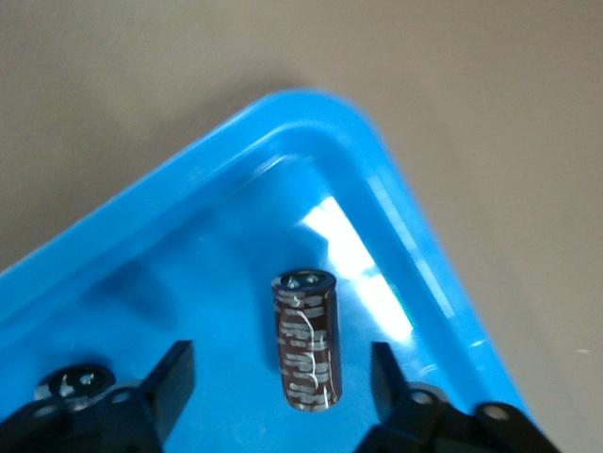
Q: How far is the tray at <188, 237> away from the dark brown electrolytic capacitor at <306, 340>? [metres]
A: around 0.068 metres
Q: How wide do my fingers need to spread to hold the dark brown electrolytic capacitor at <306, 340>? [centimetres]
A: around 2.6 centimetres
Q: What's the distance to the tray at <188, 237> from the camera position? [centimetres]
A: around 16.3 centimetres
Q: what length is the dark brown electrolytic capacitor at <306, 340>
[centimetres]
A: around 6.3 centimetres
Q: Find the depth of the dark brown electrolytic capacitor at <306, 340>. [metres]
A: around 0.153 metres
